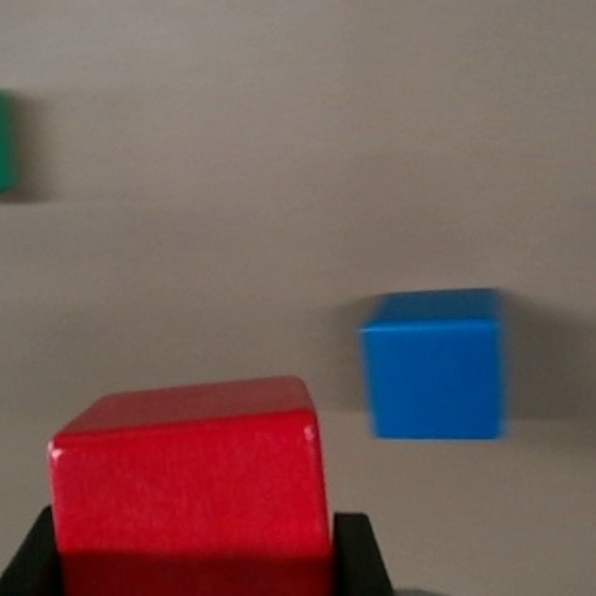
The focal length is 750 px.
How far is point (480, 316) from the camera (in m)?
0.280
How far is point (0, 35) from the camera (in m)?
0.363
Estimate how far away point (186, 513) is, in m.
0.137
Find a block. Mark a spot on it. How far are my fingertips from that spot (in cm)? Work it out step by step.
Where the fingertips would meet: pixel (213, 550), depth ≈ 16.4 cm
Block: pixel (186, 488), depth ≈ 13.7 cm
Ahead = object depth - fingertip depth = 13.7 - 16.4 = -2.7 cm
Right of the fingertips ≈ -0.3 cm
Down from the fingertips ≈ -2.1 cm
Straight-line distance = √(ahead² + right² + down²) = √((-2.7)² + (-0.3)² + (-2.1)²) = 3.4 cm
